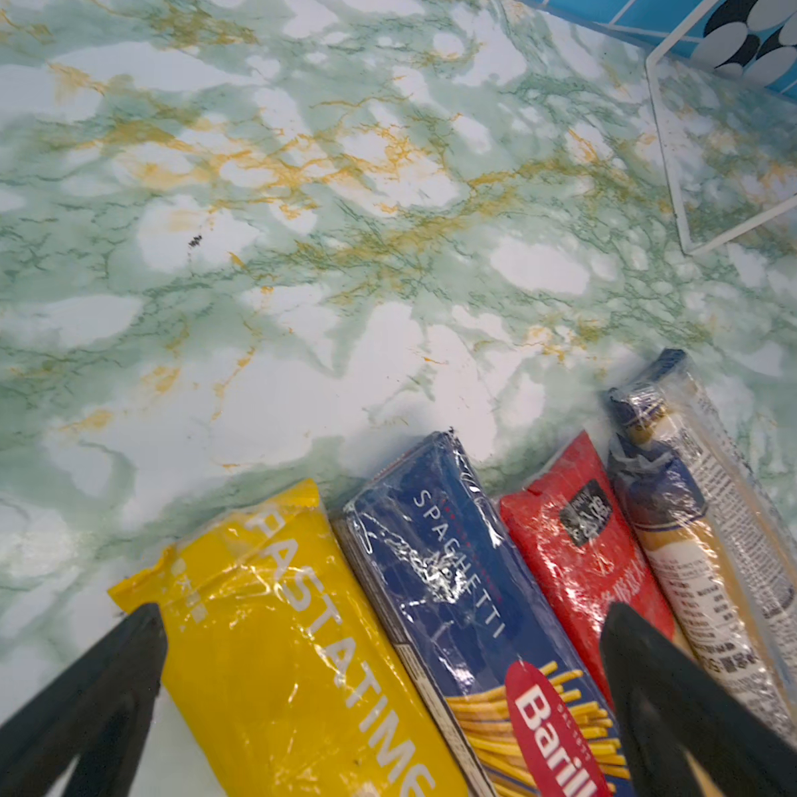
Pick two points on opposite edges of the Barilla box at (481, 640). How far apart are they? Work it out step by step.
Physical size ≈ 7.4 cm
Endpoints: (411, 678), (549, 605)
Size in the image = sqrt((549 - 411)^2 + (678 - 605)^2) = 156 px
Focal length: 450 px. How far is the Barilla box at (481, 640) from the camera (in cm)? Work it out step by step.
Depth = focal length * physical size / size in the image = 450 * 7.4 / 156 = 21.3 cm
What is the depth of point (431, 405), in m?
0.26
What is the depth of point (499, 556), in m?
0.22
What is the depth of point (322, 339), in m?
0.25
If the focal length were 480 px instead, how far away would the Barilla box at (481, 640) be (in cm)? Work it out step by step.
Depth = focal length * physical size / size in the image = 480 * 7.4 / 156 = 22.8 cm
